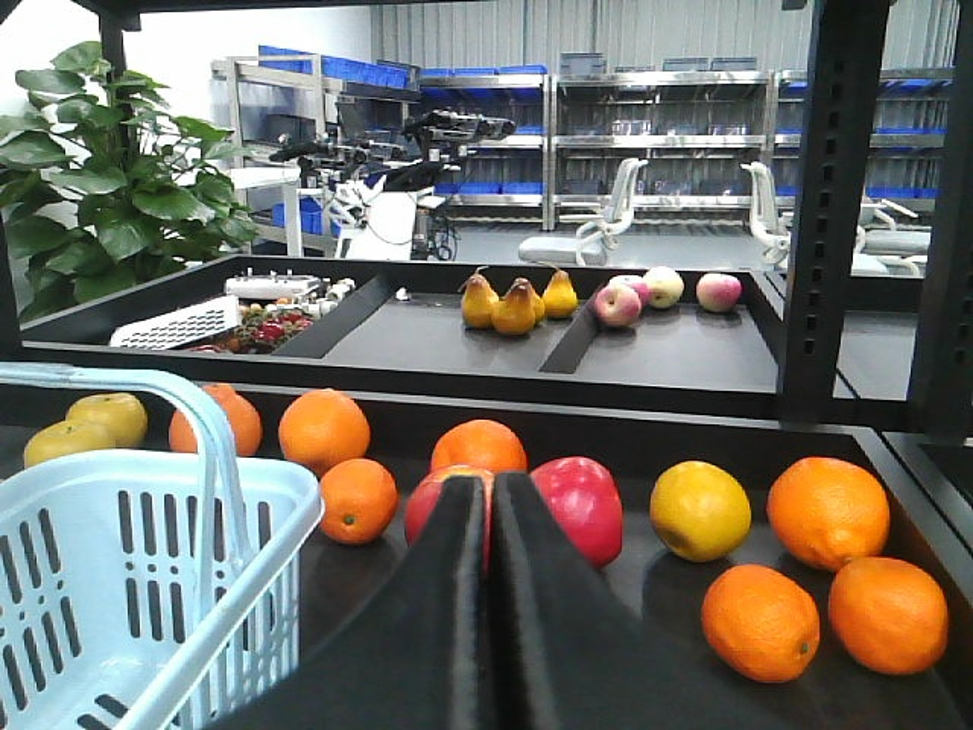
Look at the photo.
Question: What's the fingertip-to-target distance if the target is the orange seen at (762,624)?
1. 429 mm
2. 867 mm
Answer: 1

